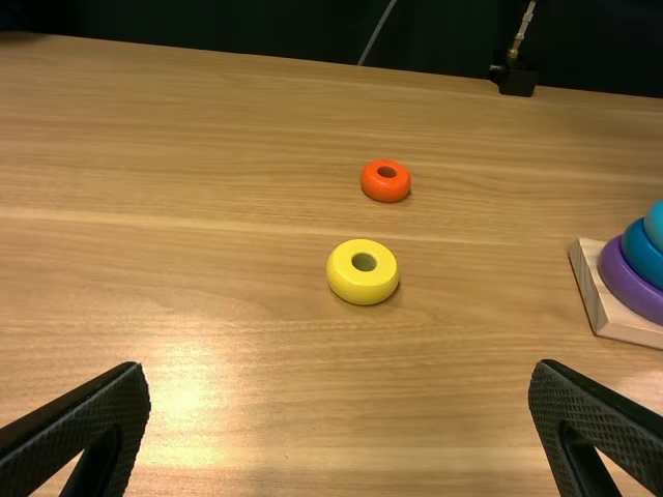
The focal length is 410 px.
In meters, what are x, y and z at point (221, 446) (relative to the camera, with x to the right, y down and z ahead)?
(-0.054, 0.096, 0.193)

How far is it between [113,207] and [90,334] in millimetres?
115

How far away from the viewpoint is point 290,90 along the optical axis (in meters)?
0.484

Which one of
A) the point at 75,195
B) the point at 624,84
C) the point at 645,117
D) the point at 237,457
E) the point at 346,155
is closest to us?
the point at 237,457

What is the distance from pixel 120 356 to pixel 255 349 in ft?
0.238

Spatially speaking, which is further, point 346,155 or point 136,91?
point 136,91

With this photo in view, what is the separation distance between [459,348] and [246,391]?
0.129 meters

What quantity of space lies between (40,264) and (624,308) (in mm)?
378

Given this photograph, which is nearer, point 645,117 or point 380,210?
point 380,210

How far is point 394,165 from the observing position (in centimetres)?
35.4

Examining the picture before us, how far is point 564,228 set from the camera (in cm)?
34.9

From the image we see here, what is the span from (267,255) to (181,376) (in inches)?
3.99

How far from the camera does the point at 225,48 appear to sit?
639 millimetres

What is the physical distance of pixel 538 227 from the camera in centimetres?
34.5

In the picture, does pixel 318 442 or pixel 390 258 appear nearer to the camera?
pixel 318 442

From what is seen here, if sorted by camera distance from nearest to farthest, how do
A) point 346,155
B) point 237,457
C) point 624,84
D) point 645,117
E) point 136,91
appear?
1. point 237,457
2. point 346,155
3. point 136,91
4. point 645,117
5. point 624,84

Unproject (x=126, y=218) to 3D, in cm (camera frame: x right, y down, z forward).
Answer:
(-15.3, -2.0, 29.7)

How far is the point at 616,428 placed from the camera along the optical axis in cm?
6.1

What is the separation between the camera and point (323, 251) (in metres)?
0.296

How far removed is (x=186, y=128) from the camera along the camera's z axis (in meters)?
0.396

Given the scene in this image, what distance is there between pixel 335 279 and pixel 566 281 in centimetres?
17.9

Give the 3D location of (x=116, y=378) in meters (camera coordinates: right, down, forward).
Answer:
(-0.040, 0.024, 0.074)

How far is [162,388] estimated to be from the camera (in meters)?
0.210
